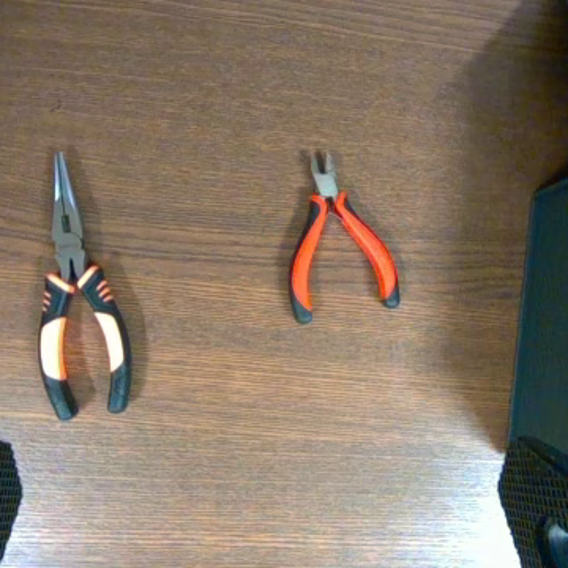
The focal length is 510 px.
Question: left or right for the red cutters located at x=365, y=240
Answer: right

Question: what sideways move puts the gripper in line with the long-nose pliers located at x=68, y=253, in centimeters? Positive means right.
Answer: -11.9

Question: Please report the distance between the lens and the red cutters located at x=365, y=240. Report lengths in centimeters.
Answer: 32.8

Question: What distance along the pointing axis separates the jaws from the long-nose pliers located at x=68, y=253, in centimeters?
Answer: 22.0

